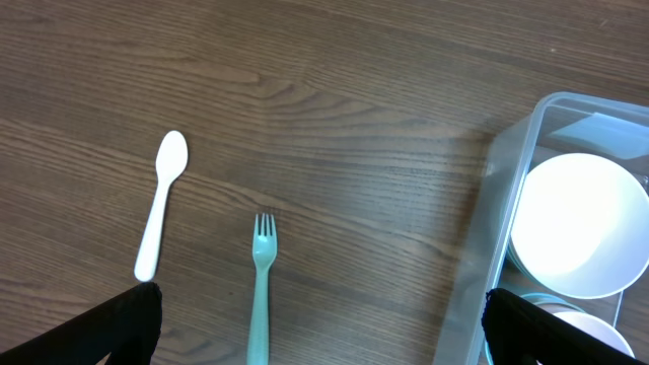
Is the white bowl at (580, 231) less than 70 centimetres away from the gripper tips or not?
yes
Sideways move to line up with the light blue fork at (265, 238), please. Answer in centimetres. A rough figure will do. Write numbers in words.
left: six centimetres
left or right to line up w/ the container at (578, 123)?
right
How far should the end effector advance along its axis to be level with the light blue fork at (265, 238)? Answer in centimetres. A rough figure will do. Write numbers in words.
twenty-one centimetres
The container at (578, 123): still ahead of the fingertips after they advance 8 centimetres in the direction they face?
yes
